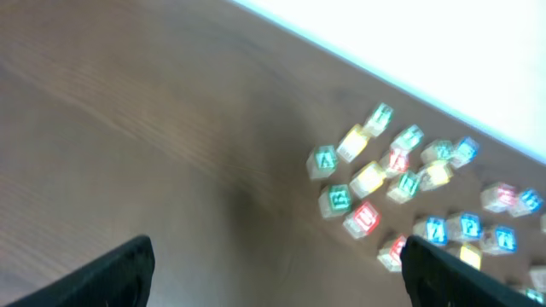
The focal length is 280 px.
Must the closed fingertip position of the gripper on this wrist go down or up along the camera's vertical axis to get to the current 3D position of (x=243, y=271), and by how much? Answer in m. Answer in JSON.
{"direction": "down", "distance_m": 0.110}

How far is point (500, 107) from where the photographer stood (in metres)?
0.50

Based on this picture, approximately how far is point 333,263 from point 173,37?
0.45 m

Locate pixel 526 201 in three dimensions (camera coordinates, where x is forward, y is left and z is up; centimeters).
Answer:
(45.3, -41.6, -7.9)

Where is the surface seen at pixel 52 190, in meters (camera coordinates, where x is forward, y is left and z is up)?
(0.328, 0.266, -0.044)

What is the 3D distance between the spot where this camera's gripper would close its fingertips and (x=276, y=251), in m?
0.28

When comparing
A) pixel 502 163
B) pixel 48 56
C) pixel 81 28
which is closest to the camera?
pixel 48 56

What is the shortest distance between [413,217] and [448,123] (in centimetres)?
23.3

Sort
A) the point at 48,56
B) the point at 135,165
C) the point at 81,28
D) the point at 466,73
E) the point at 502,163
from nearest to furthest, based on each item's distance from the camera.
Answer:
1. the point at 135,165
2. the point at 48,56
3. the point at 81,28
4. the point at 466,73
5. the point at 502,163

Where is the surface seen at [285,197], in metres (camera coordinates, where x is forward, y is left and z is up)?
(0.393, -0.015, -0.061)

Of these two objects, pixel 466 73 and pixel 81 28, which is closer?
pixel 81 28

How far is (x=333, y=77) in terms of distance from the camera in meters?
0.53

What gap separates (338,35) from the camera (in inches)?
20.73

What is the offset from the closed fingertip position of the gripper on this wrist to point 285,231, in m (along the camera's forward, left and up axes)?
(0.275, -0.015, -0.070)

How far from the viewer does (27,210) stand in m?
0.31

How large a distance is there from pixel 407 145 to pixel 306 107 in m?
0.18

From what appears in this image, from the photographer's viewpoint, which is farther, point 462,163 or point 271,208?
point 462,163

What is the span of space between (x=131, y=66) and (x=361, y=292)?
1.542 ft

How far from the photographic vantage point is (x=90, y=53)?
0.43 metres

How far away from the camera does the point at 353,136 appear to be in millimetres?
432

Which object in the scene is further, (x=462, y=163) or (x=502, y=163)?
(x=502, y=163)

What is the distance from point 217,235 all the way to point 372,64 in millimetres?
433

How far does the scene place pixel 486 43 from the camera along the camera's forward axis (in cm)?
43.2

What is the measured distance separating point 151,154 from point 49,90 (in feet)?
0.57

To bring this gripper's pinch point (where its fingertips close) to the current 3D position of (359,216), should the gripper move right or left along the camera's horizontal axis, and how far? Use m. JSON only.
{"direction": "right", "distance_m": 0.114}

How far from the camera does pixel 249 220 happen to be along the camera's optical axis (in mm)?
366

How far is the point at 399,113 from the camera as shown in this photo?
0.52m
